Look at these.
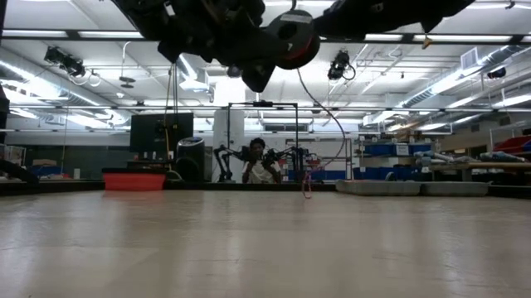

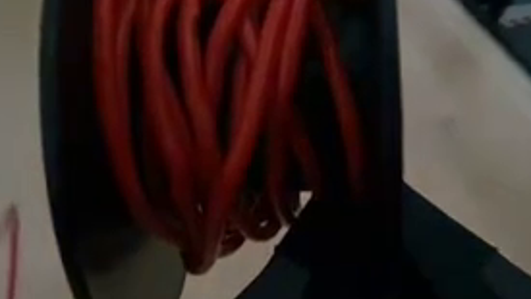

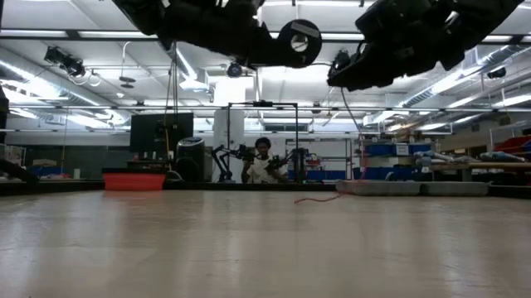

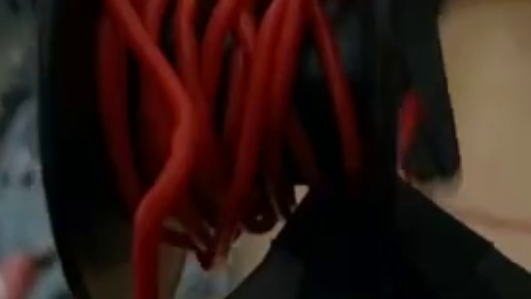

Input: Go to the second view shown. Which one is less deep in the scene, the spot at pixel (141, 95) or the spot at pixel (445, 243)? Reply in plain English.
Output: Between the spot at pixel (141, 95) and the spot at pixel (445, 243), the one more in the foreground is the spot at pixel (445, 243).
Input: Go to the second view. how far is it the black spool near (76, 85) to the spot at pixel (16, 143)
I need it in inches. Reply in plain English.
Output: The straight-line distance between the black spool near (76, 85) and the spot at pixel (16, 143) is 10.7 inches.
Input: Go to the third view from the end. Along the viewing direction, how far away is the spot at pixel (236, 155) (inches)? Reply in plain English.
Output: The spot at pixel (236, 155) sits 3.7 inches from the camera.
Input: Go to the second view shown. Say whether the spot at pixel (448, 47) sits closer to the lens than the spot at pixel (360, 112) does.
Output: No.
